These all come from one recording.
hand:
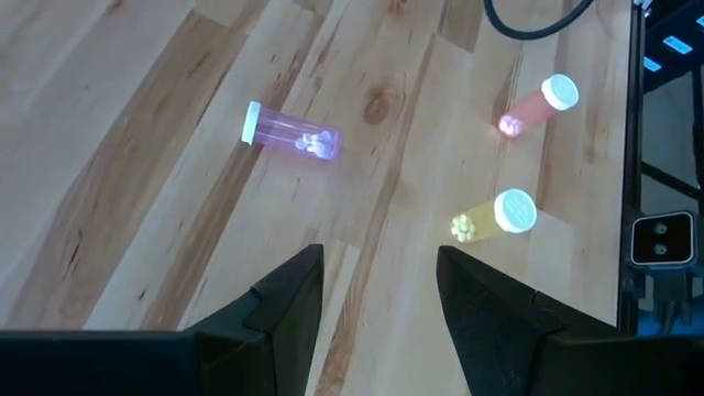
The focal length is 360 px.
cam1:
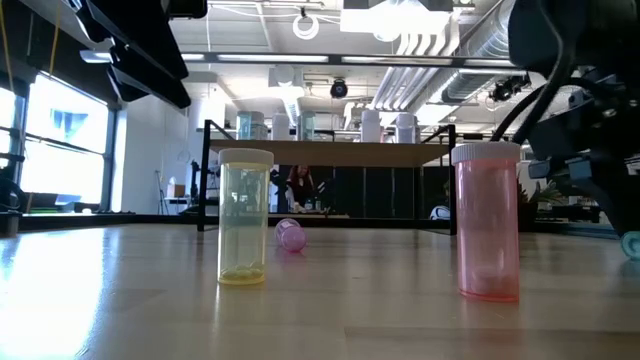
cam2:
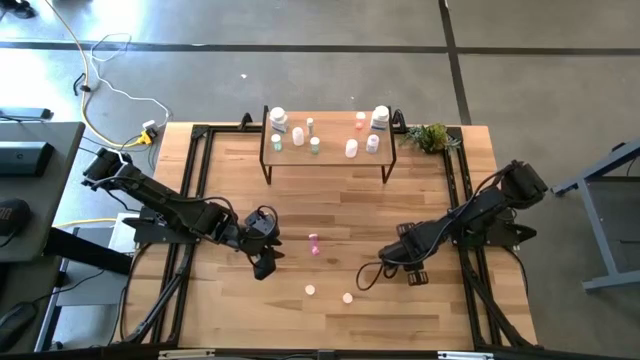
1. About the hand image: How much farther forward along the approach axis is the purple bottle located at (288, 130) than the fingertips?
156 millimetres along the approach axis.
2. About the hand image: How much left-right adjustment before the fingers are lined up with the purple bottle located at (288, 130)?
It comes to 57 millimetres to the left.
